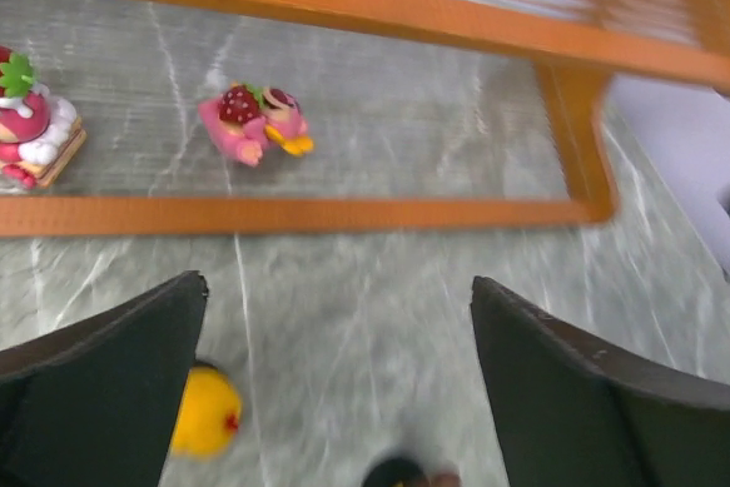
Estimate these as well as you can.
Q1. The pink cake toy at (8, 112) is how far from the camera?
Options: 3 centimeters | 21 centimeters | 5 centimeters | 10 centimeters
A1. 21 centimeters

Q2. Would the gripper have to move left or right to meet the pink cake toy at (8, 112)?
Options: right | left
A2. left

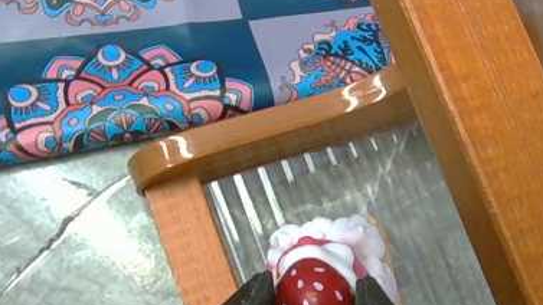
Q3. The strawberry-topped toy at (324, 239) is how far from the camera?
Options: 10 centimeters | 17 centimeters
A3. 17 centimeters

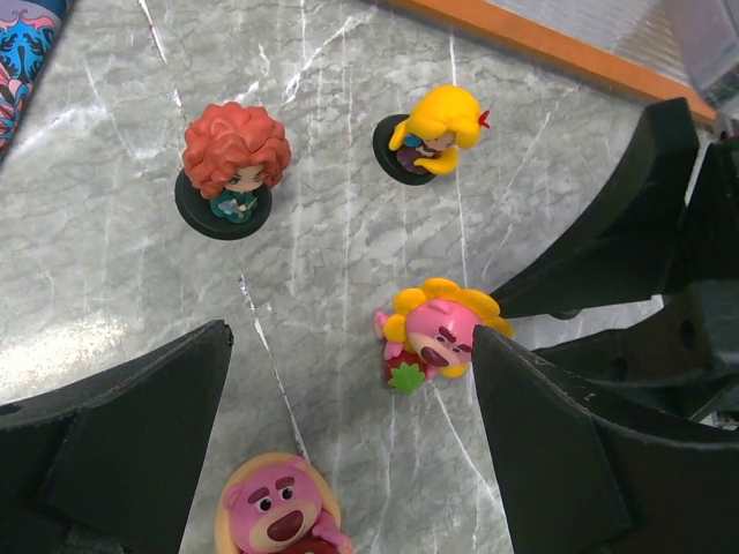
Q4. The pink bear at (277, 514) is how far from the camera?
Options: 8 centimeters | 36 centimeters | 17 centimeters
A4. 17 centimeters

